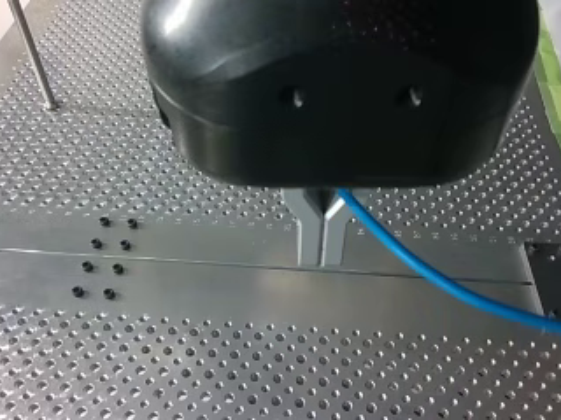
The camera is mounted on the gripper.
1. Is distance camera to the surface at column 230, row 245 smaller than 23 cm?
No.
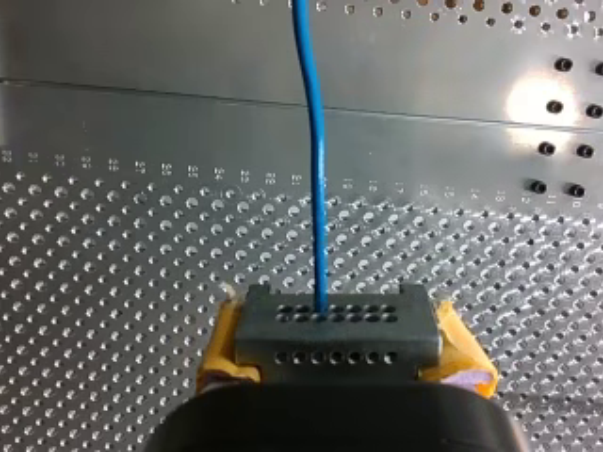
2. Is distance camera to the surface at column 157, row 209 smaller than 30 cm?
No.
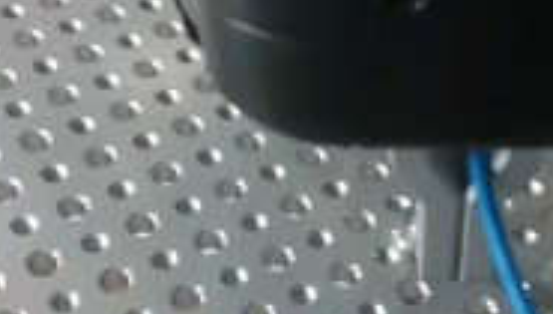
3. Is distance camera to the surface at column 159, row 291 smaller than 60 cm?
Yes.
